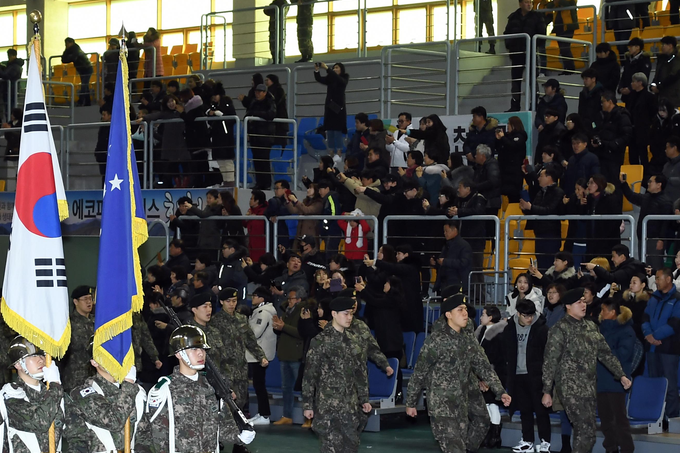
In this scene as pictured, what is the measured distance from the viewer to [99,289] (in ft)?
27.4

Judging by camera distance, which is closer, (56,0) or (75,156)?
(75,156)

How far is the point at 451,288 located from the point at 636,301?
2.25m

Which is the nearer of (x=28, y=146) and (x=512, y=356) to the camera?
(x=28, y=146)

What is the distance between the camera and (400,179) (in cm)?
1692

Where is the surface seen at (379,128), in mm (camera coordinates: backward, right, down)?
(-18401, 605, -1506)

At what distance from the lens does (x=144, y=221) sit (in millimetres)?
9019

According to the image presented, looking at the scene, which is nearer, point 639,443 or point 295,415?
point 639,443

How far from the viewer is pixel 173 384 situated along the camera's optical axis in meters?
8.15

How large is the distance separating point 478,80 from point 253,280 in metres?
7.85

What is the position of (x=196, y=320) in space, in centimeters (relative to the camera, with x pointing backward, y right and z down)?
(-1293, -155, 102)

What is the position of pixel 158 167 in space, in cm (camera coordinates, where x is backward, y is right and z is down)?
(-2151, -327, -106)

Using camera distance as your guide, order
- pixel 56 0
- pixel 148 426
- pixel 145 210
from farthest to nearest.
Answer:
1. pixel 56 0
2. pixel 145 210
3. pixel 148 426

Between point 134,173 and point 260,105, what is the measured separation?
1179 centimetres

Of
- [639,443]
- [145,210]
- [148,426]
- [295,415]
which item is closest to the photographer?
[148,426]

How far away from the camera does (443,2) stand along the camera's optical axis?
24607mm

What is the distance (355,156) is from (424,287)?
2431 mm

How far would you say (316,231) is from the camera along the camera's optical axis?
17.8 metres

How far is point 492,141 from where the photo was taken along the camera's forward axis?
17.6 meters

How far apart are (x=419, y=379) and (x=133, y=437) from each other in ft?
12.5

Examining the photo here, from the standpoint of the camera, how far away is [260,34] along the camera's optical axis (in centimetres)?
2933

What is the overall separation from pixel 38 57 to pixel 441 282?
26.2ft

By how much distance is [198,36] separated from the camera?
3212cm
